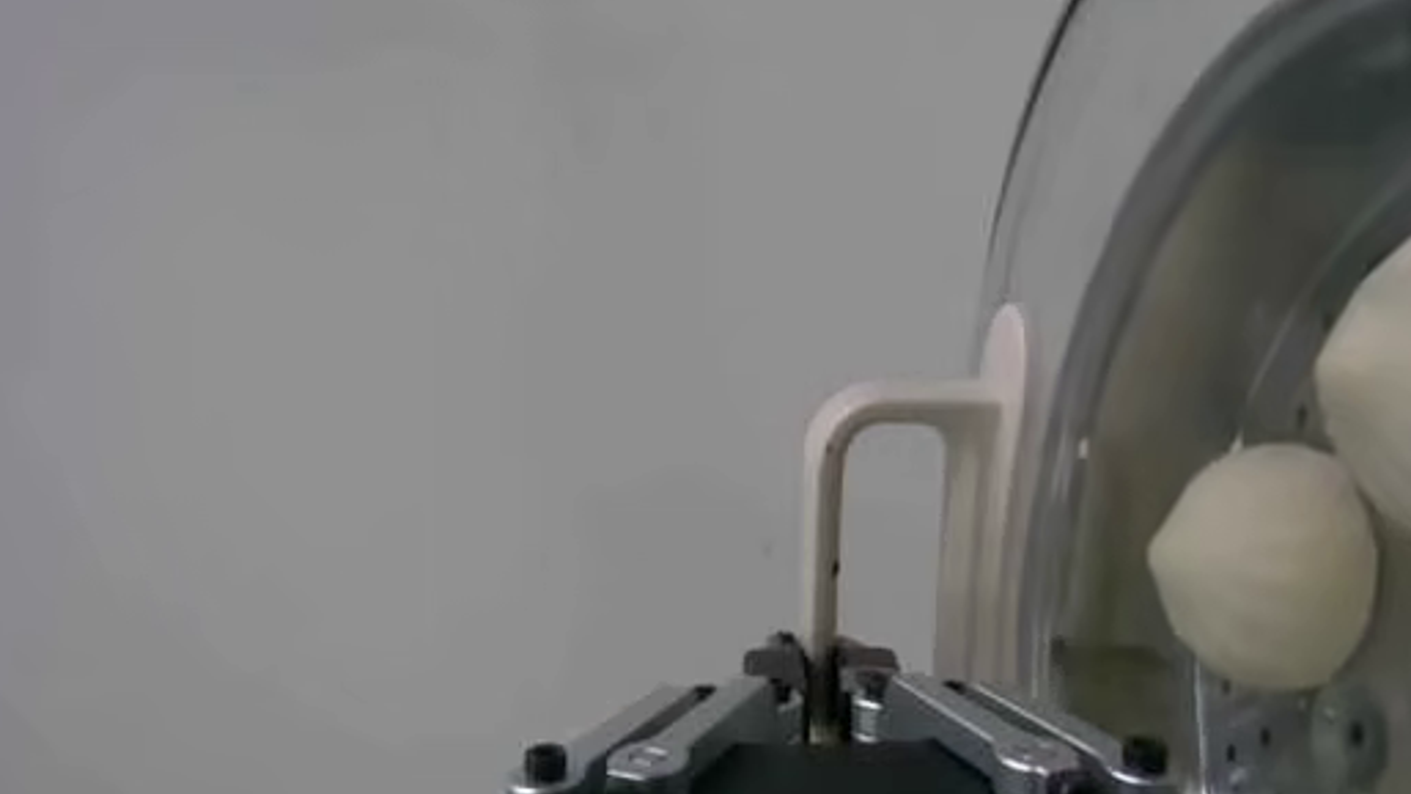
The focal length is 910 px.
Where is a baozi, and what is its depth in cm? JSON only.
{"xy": [1261, 564], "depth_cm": 26.2}
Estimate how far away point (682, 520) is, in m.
0.540
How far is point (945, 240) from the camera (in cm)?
51.0
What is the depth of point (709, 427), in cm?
52.9
